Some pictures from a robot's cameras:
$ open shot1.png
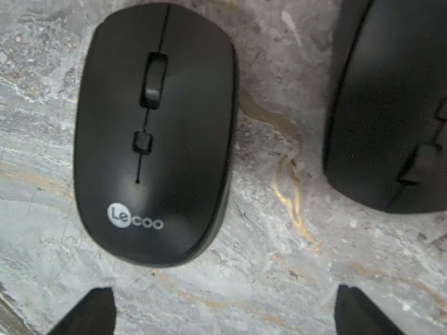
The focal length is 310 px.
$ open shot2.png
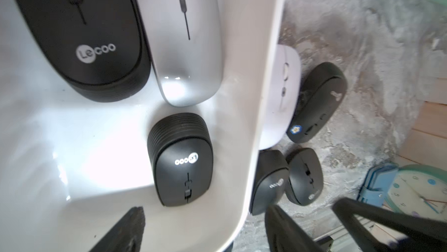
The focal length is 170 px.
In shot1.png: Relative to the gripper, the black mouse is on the left.
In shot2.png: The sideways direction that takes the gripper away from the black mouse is left.
